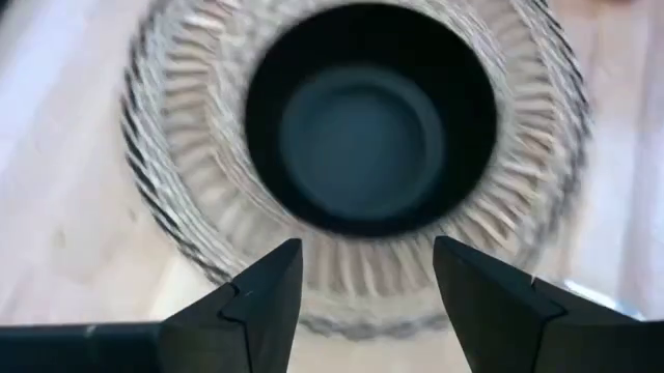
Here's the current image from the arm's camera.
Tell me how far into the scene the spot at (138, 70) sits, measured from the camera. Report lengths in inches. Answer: Approx. 10.4 inches
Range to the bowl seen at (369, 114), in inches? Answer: Approx. 10.4 inches
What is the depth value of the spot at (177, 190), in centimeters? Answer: Approx. 24.8 centimeters
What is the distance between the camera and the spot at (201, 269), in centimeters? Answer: Approx. 23.8 centimeters
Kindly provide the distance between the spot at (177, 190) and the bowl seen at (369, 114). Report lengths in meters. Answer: Approx. 0.156 meters
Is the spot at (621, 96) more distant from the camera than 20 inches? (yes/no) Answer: No
